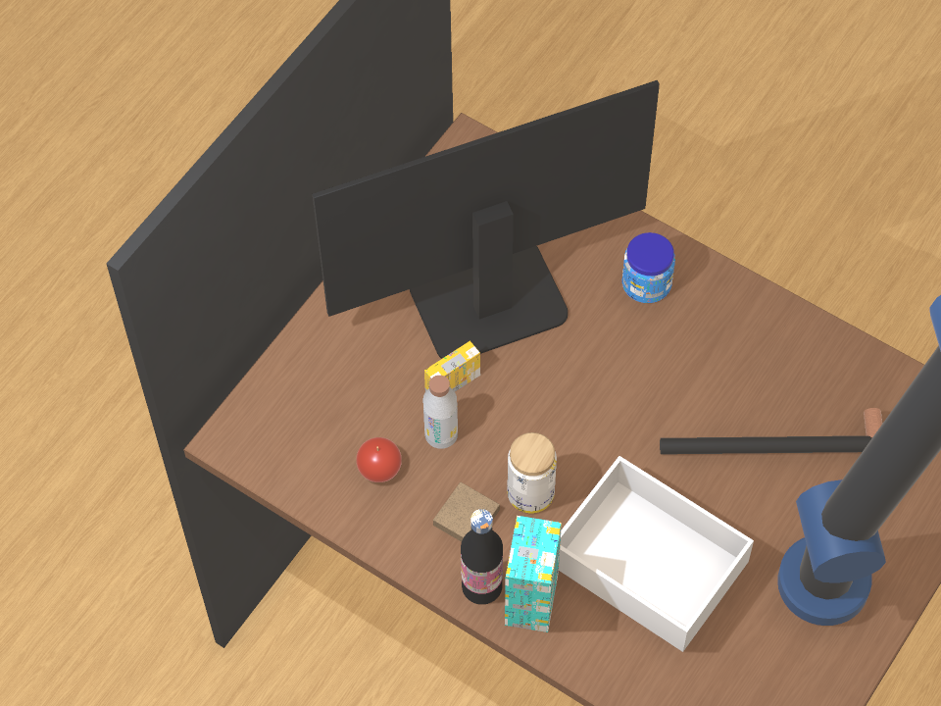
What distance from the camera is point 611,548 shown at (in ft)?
10.63

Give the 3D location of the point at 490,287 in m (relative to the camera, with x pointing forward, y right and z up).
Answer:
(3.359, 0.031, 0.101)

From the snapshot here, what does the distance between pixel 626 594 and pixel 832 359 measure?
0.55m

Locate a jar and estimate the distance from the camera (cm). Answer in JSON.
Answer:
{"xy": [648, 268], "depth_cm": 337.3}

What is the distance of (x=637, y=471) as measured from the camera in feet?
10.57

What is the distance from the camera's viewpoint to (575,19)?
4.77 meters

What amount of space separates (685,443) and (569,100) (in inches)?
60.10

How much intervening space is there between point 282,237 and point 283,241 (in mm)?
12

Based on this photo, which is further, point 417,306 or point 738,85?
point 738,85

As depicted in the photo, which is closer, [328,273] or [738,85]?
[328,273]

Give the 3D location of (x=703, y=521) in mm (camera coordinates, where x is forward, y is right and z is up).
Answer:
(3208, 343, -248)

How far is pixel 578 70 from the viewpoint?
4.70 m

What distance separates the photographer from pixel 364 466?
10.688 ft

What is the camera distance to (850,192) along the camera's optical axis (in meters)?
4.54

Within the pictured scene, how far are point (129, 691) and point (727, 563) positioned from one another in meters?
1.31

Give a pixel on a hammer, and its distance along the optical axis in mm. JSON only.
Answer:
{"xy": [775, 442], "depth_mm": 3300}

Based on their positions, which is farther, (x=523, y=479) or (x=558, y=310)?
(x=558, y=310)

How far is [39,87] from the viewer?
469.0cm

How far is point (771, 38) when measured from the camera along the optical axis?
4.74 meters
